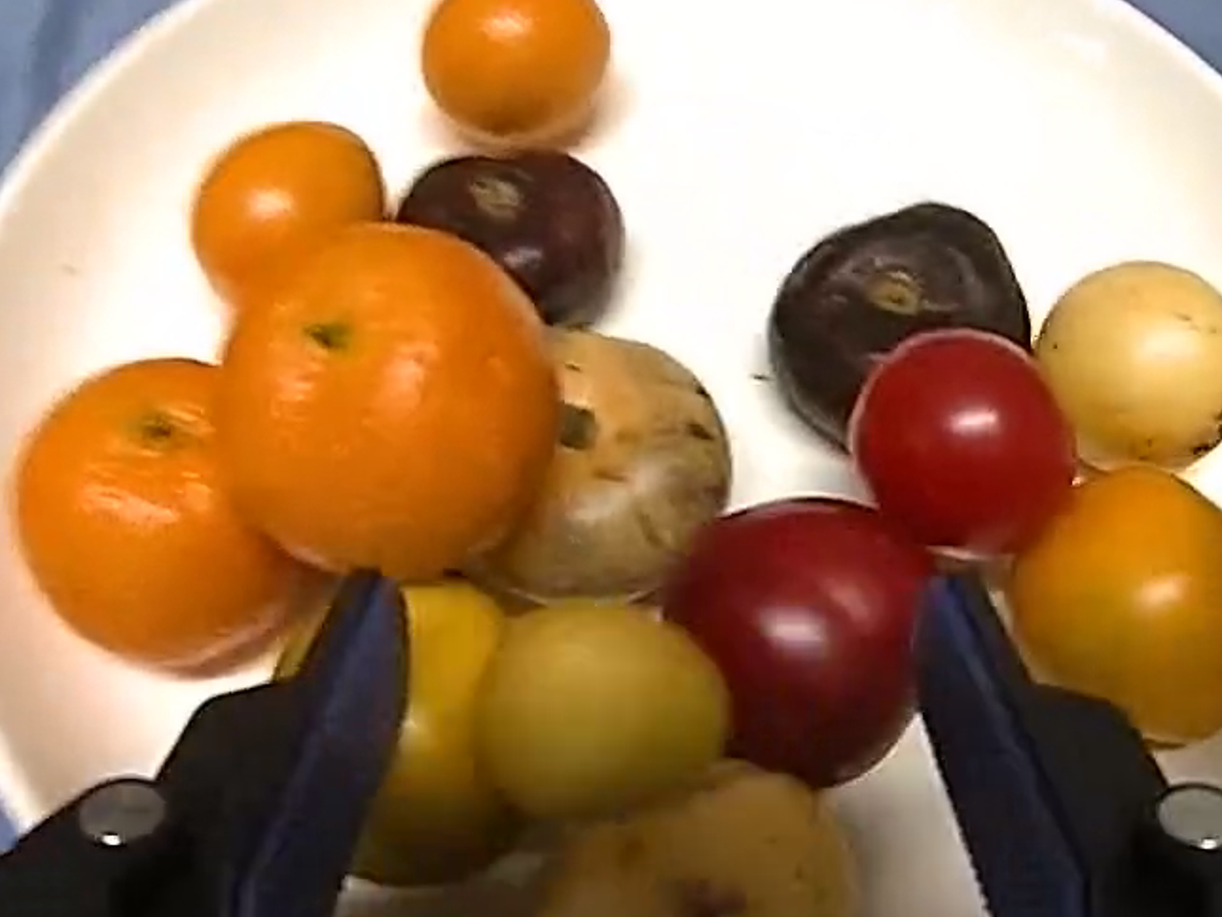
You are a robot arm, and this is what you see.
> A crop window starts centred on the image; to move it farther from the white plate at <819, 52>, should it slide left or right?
left
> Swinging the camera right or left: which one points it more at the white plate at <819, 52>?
right
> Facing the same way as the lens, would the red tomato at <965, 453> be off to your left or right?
right
